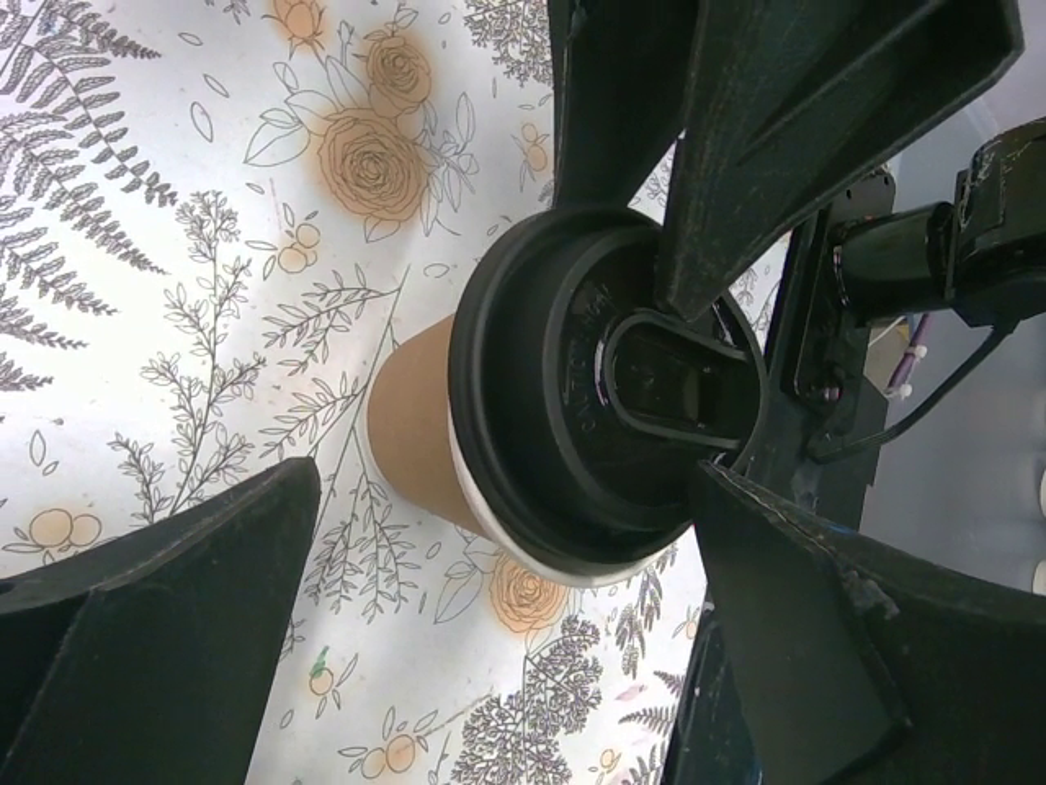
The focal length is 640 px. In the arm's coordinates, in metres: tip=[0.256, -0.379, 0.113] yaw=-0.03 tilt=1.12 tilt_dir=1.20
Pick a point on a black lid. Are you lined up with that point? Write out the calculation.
Black lid: at (590, 399)
Where the gripper would land if lowered vertically: (504, 475)
Error right in the image ≈ 0.007 m
Error up in the image ≈ 0.016 m
Image right, in the arm's axes = (cos(yaw), sin(yaw)) = (cos(-0.03), sin(-0.03)) = (1.000, -0.030)
Image up, in the arm's axes = (-sin(yaw), cos(yaw)) = (0.030, 1.000)
Move = error right × image right + error up × image up = 0.007 × (1.000, -0.030) + 0.016 × (0.030, 1.000) = (0.007, 0.016) m
New position = tip + move = (0.256, -0.379) + (0.007, 0.016) = (0.263, -0.363) m
Length of the move = √(0.007² + 0.016²) = 0.017 m
Lined up (within 0.02 m)? 0.017 < 0.02, so yes
